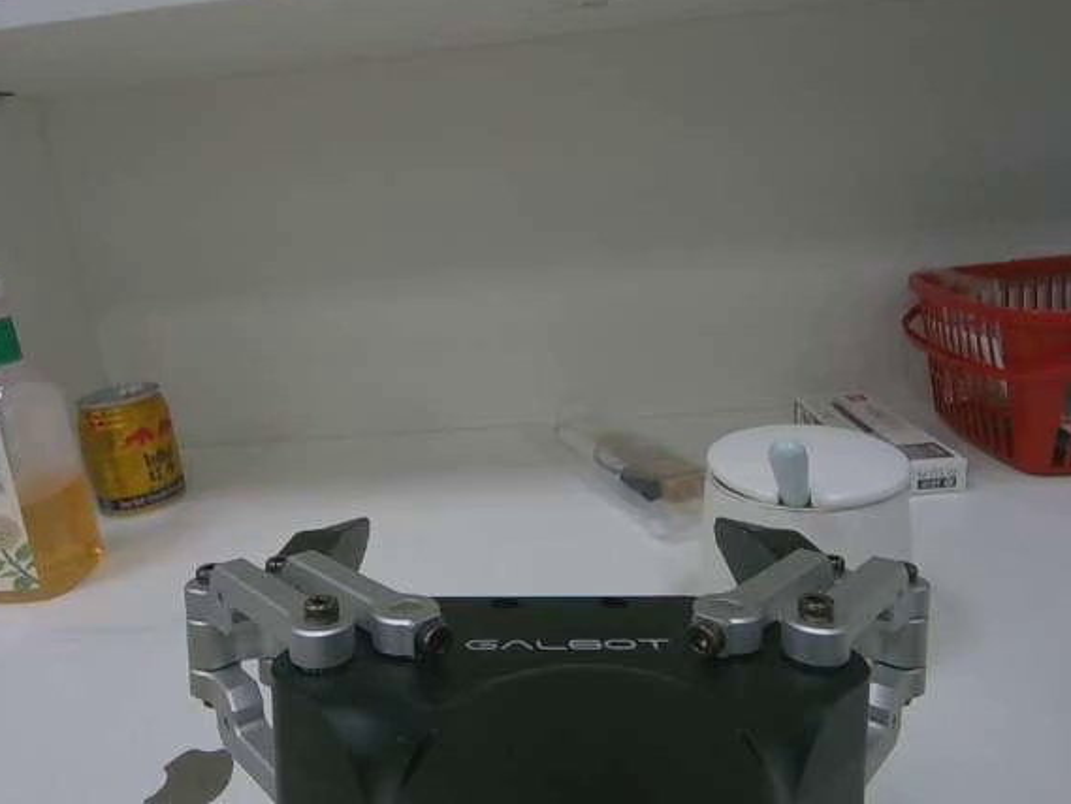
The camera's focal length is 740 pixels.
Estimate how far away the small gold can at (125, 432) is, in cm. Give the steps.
Actual size ≈ 9.8 cm
Edges: (112, 386), (147, 507)
Apparent size = √((147 - 112)² + (507 - 386)²) = 126 px
Distance from the camera = focal length × actual size / apparent size = 740 × 9.8 / 126 = 57.6 cm
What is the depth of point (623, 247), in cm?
62.5
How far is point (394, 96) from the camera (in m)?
0.61
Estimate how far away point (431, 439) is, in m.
0.67
